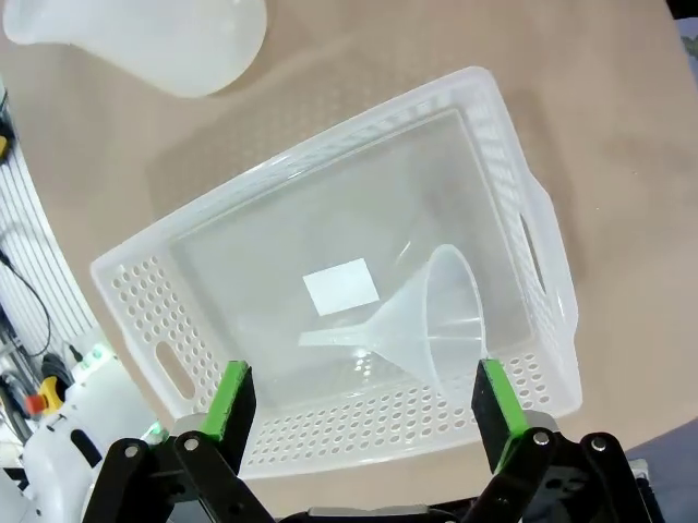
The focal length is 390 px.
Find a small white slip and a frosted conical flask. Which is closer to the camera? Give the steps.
Small white slip: at (340, 288), depth ≈ 30.0 cm
Frosted conical flask: at (165, 37), depth ≈ 24.8 cm
Comparison: 24.8 < 30.0
Closer to the camera: frosted conical flask
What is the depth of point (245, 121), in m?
0.267
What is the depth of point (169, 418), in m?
0.391
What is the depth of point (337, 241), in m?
0.287
